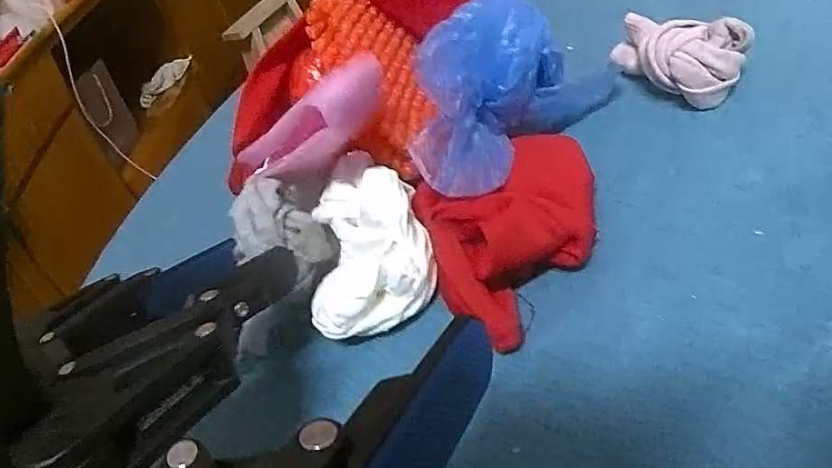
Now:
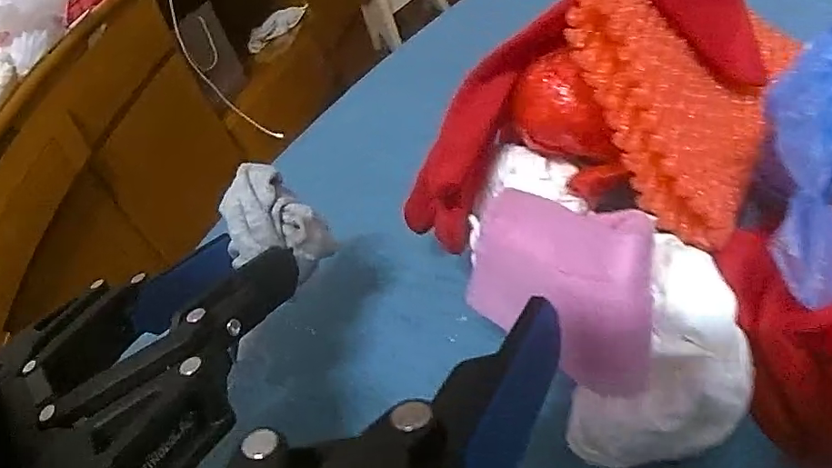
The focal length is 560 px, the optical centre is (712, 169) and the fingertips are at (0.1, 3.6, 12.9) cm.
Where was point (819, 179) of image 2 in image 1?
[454, 104]
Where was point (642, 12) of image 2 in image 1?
[362, 10]
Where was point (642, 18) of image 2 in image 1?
[361, 14]
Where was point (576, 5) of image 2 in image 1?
[312, 9]
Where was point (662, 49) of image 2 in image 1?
[375, 35]
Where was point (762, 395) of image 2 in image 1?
[439, 276]
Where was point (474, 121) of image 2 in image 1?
[257, 104]
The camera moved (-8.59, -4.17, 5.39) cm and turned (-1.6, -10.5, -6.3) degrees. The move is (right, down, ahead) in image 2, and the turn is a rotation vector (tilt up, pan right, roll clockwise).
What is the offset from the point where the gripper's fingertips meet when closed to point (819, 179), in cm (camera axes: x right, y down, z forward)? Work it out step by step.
In image 1: (454, 104)
Lens distortion: too large to triangulate
Depth ≈ 15.1 cm
Right of the camera = (x − centre x) × depth ÷ focal length = (819 − 712) × 15.1 ÷ 560 = 2.9 cm
Down from the camera = (y − centre y) × depth ÷ focal length = (179 − 169) × 15.1 ÷ 560 = 0.3 cm
From the fingertips = (right, down, depth) − fingertips = (2.9, 0.3, 15.1) − (0.1, 3.6, 12.9) = (2.8, -3.3, 2.2) cm
Would the fingertips close on that exact spot? no
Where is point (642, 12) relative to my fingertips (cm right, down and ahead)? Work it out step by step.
In image 1: (362, 10)
Lens distortion: too large to triangulate
Depth ≈ 17.0 cm
Right of the camera ≈ -2.2 cm
Down from the camera ≈ -4.9 cm
From the fingertips = (right, down, depth) − fingertips = (-2.2, -4.9, 17.0) − (0.1, 3.6, 12.9) = (-2.3, -8.5, 4.1) cm
Would the fingertips close on that exact spot? no
